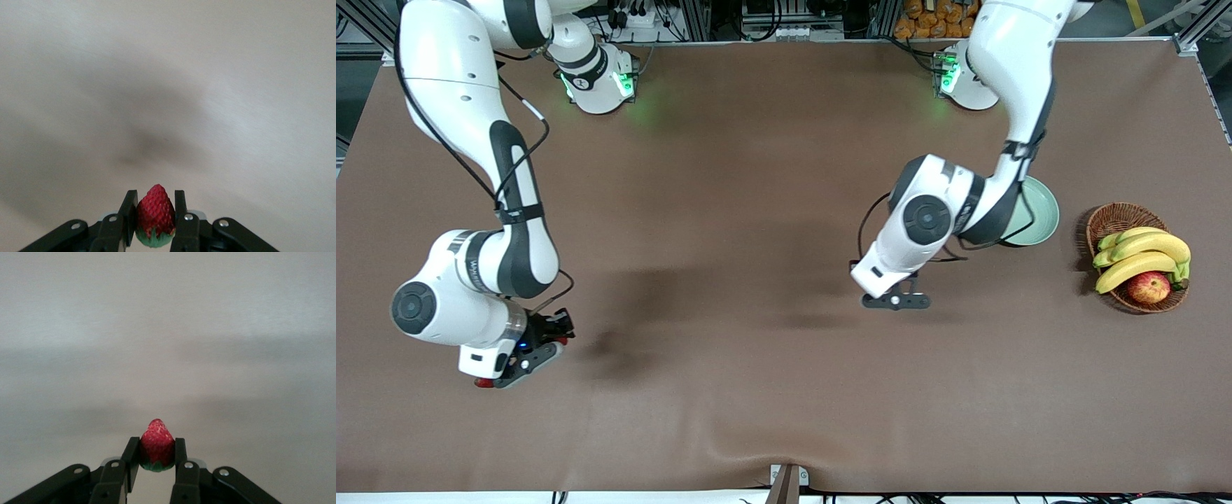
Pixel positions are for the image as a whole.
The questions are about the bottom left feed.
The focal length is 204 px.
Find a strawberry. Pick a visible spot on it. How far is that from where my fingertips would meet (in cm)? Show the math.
Where the fingertips would meet: pixel (156, 457), depth: about 16.4 cm
Strawberry: pixel (157, 445), depth: about 14.3 cm
Forward = object depth - fingertip depth = 14.3 - 16.4 = -2.1 cm
Right of the fingertips: about 0.2 cm
Down from the fingertips: about -1.6 cm
Distance = sqrt(forward^2 + right^2 + down^2) = sqrt((-2.1)^2 + 0.2^2 + (-1.6)^2) = 2.6 cm
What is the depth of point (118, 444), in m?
0.28
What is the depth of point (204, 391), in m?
0.27
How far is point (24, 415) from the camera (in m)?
0.27
